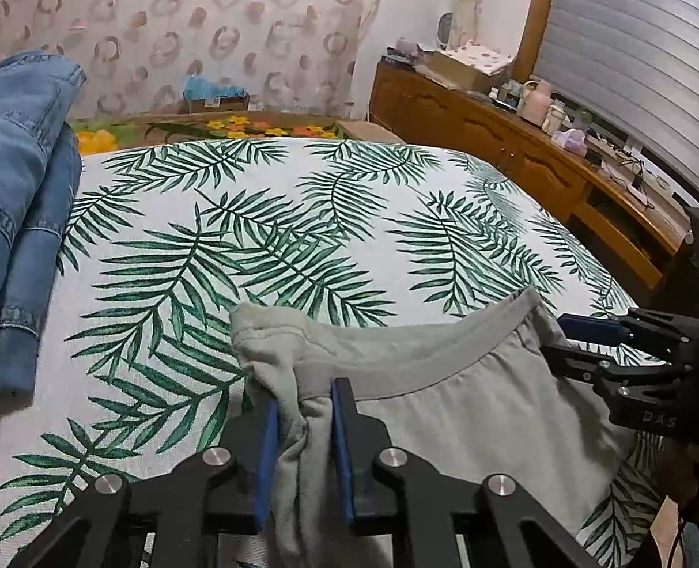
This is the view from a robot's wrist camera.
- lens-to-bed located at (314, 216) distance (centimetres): 25.4
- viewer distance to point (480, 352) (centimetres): 17.6
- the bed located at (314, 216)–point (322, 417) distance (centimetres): 17.3
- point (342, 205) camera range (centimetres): 27.6
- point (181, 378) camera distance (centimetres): 13.5
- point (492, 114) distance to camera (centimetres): 135.7
